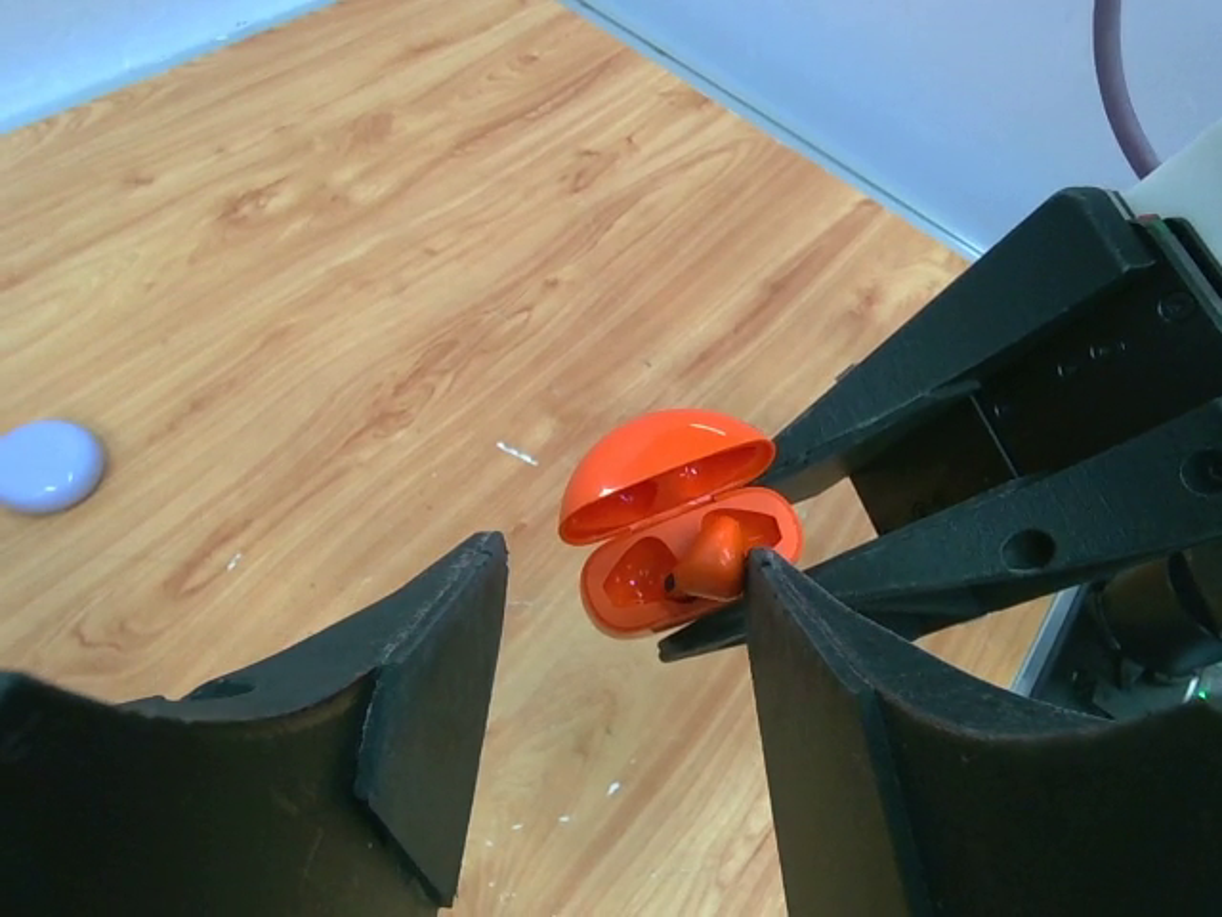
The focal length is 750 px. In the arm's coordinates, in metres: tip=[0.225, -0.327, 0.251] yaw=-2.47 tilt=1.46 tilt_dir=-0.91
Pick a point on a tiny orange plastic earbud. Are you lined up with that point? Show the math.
Tiny orange plastic earbud: at (711, 572)
Going straight down, the gripper lands at: (548, 781)
Offset right in the picture ~ 0.019 m
Offset up in the picture ~ -0.001 m
Picture right, in the arm's axes = (cos(yaw), sin(yaw)) = (cos(-2.47), sin(-2.47)) = (-0.783, -0.622)
Picture up, in the arm's axes = (-sin(yaw), cos(yaw)) = (0.622, -0.783)
Move = offset right * picture right + offset up * picture up = 0.019 * (-0.783, -0.622) + (-0.001) * (0.622, -0.783) = (-0.015, -0.011) m
Target = tip + move = (0.225, -0.327) + (-0.015, -0.011) = (0.210, -0.338) m
Distance to move = sqrt((-0.015)**2 + (-0.011)**2) = 0.019 m
Lined up (within 0.02 m)? 0.019 < 0.02, so yes
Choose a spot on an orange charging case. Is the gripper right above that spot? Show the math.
Orange charging case: at (642, 491)
Going straight down, the gripper lands at: (548, 781)
Offset right in the picture ~ 0.003 m
Offset up in the picture ~ 0.014 m
Picture right, in the arm's axes = (cos(yaw), sin(yaw)) = (cos(-2.47), sin(-2.47)) = (-0.783, -0.622)
Picture up, in the arm's axes = (-sin(yaw), cos(yaw)) = (0.622, -0.783)
Move = offset right * picture right + offset up * picture up = 0.003 * (-0.783, -0.622) + 0.014 * (0.622, -0.783) = (0.006, -0.013) m
Target = tip + move = (0.225, -0.327) + (0.006, -0.013) = (0.231, -0.340) m
Distance to move = sqrt(0.006**2 + (-0.013)**2) = 0.014 m
Lined up (within 0.02 m)? 0.014 < 0.02, so yes
